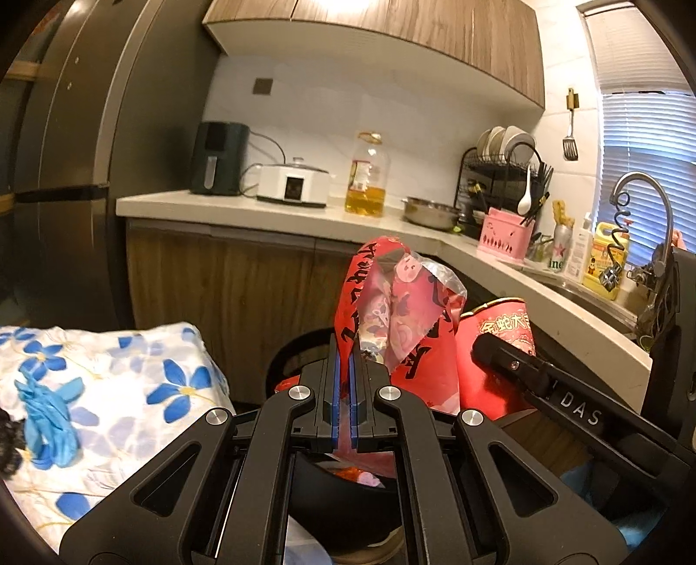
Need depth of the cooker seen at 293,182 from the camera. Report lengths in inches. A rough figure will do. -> 34 in
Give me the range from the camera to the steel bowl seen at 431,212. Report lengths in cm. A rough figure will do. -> 103 cm
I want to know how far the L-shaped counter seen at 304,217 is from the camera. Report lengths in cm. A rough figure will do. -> 66 cm
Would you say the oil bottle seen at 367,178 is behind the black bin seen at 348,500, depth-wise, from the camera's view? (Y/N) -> Y
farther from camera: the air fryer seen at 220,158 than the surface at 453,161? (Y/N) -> N
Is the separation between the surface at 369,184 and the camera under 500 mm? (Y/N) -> N
